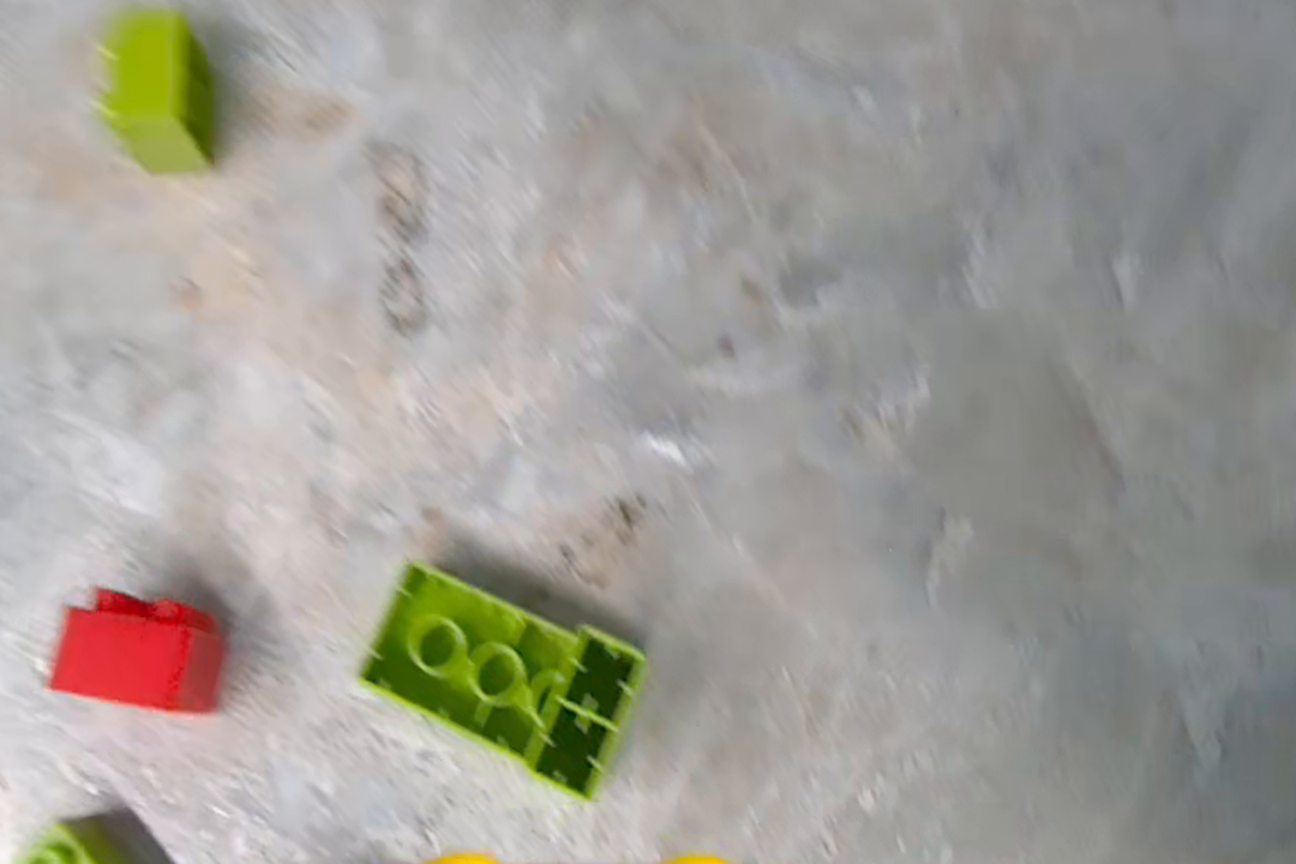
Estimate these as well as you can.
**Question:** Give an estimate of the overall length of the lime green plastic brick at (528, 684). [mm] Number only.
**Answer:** 68

